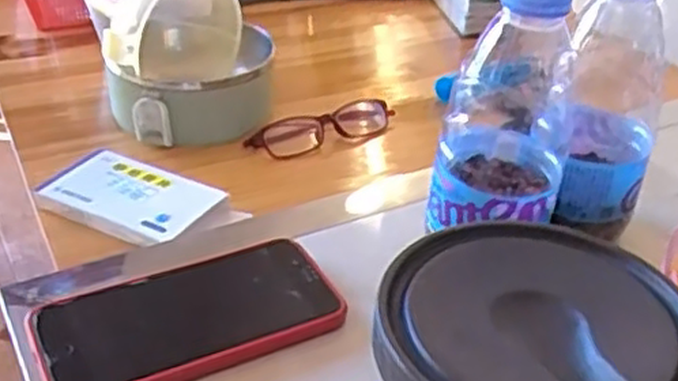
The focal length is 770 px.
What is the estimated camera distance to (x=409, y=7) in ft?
3.26

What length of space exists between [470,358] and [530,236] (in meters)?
0.08

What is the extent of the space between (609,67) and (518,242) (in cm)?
13.8

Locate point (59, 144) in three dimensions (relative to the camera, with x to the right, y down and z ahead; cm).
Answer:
(-23.7, -3.8, 66.3)

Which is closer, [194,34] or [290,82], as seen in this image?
[194,34]

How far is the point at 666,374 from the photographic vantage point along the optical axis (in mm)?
253

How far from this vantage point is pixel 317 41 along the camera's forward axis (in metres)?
0.91

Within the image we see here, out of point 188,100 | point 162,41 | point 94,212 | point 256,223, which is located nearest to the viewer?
point 256,223

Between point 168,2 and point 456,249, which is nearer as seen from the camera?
point 456,249

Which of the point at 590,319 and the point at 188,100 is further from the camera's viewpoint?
the point at 188,100

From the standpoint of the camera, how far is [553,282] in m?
0.29

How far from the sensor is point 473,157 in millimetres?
422

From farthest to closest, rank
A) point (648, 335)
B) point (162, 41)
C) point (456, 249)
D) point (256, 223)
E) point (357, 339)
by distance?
1. point (162, 41)
2. point (256, 223)
3. point (357, 339)
4. point (456, 249)
5. point (648, 335)

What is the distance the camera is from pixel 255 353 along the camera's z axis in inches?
13.82

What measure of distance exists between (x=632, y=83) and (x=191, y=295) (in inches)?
9.81

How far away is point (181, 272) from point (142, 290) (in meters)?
0.02

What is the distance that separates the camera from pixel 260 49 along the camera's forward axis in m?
0.70

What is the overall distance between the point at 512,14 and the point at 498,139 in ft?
0.30

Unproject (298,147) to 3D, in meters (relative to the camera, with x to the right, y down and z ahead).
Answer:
(-0.035, -0.037, 0.674)

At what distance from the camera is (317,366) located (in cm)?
35.1

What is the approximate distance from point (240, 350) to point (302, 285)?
5.2cm

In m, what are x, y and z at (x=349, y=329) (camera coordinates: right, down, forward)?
(0.005, 0.067, 0.367)

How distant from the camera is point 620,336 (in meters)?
0.27
